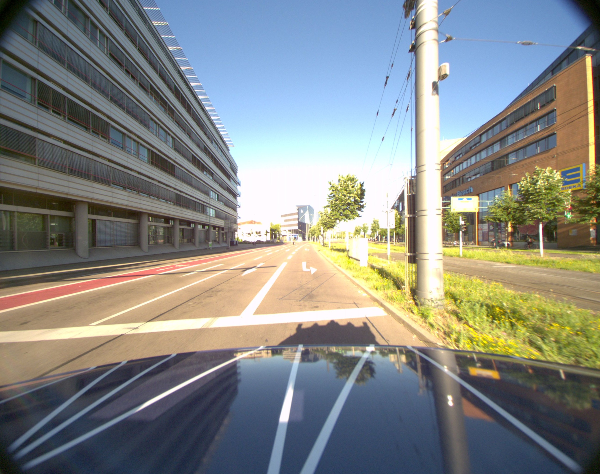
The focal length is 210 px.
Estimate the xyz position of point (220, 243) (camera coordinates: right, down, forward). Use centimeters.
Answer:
(-1686, 86, 4416)

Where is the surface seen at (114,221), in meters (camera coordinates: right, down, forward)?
(-15.59, -1.46, 17.61)

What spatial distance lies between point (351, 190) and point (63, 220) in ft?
63.6

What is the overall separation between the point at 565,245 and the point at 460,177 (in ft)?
86.4

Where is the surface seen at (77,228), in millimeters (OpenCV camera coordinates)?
(-15131, -730, 14242)

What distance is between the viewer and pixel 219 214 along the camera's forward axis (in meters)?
41.7

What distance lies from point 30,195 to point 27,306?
1034 centimetres

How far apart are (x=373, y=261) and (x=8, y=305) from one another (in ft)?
51.3

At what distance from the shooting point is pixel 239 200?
2380 inches

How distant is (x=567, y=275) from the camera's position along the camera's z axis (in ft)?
32.5

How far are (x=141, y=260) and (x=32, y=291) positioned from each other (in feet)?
34.5

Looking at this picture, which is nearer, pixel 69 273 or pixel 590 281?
pixel 590 281

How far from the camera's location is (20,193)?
36.8 ft

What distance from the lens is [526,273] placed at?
10.3 meters

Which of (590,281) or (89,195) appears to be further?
(89,195)

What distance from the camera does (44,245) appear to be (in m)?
12.9

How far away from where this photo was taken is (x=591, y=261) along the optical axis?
1311 cm

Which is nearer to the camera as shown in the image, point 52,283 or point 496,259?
point 52,283

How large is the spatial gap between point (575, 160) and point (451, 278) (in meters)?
34.4

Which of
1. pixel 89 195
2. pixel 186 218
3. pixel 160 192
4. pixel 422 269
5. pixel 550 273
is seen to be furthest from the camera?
pixel 186 218

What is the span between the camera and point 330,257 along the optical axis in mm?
15945

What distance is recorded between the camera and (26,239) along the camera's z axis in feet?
39.5

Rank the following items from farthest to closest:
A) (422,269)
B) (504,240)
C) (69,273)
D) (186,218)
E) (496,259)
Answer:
(504,240)
(186,218)
(496,259)
(69,273)
(422,269)
